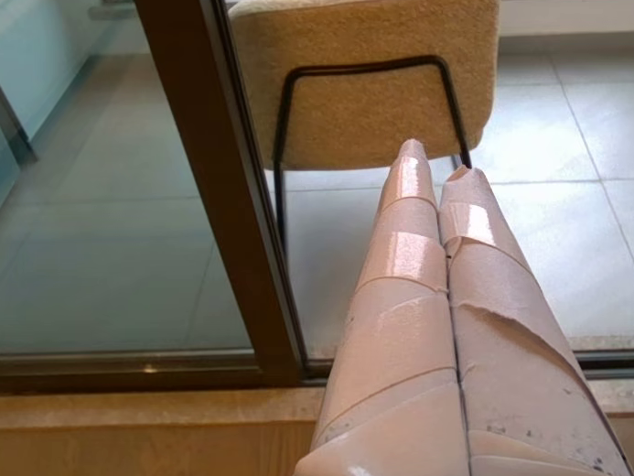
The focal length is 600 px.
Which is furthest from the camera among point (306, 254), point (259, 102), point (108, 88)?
point (306, 254)

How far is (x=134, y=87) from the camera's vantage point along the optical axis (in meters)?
0.879

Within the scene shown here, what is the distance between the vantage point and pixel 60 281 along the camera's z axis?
1.224m

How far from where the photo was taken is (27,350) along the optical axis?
1.415 m

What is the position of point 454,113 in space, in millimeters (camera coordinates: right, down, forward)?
(312, -280, 1306)

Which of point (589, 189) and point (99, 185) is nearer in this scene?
point (99, 185)

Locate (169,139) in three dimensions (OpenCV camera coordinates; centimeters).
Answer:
(-22.4, -15.2, 94.4)

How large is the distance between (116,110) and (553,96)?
1.744 m

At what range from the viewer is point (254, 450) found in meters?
1.296

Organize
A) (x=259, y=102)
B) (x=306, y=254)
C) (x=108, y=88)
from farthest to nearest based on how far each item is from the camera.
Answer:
(x=306, y=254)
(x=259, y=102)
(x=108, y=88)

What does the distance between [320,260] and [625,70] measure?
58.81 inches

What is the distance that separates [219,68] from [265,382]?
79.1 centimetres

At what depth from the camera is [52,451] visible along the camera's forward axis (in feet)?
4.485

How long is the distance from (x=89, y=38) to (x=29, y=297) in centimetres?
64.9

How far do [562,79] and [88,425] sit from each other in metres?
1.979

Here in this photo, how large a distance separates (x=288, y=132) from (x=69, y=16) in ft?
1.887

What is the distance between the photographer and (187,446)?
1326 millimetres

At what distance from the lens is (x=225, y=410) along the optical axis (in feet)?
4.508

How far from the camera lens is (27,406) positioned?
1455 millimetres

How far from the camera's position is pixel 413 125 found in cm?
131.7

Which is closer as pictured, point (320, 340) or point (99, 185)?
point (99, 185)

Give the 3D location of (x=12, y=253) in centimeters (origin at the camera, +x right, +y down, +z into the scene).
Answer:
(-56.6, 2.9, 117.1)

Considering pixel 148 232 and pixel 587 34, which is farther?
pixel 587 34
